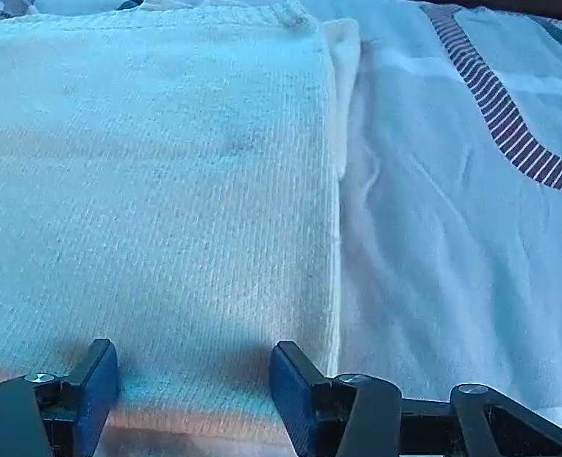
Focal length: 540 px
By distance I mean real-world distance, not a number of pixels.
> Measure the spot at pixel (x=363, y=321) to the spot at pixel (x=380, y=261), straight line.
Looks like 2.9cm.
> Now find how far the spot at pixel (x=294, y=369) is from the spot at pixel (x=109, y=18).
That's roughly 29.2cm.
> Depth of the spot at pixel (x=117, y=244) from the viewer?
Roughly 18.6cm from the viewpoint.
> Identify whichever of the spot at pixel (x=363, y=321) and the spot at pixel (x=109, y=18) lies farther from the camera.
the spot at pixel (x=109, y=18)
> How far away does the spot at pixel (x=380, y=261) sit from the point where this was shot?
Close to 20.0cm.
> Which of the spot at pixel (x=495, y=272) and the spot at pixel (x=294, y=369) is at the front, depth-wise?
Should be the spot at pixel (x=294, y=369).
